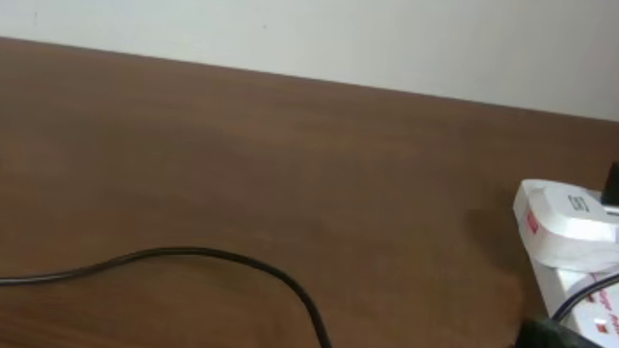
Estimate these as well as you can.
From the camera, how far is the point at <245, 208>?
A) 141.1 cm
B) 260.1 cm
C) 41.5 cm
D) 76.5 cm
C) 41.5 cm
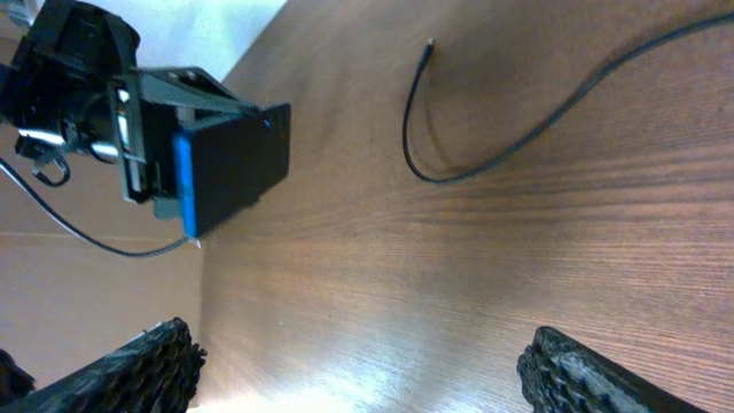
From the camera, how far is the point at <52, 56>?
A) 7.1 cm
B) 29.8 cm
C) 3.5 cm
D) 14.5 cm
B) 29.8 cm
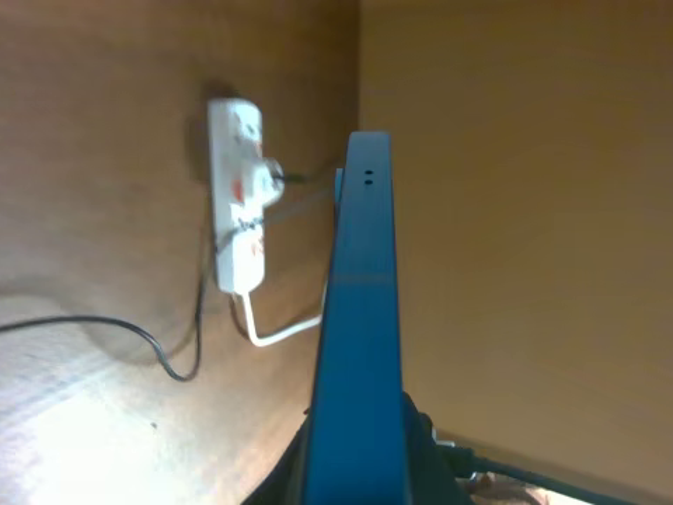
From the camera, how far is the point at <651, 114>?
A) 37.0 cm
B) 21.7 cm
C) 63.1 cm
C) 63.1 cm
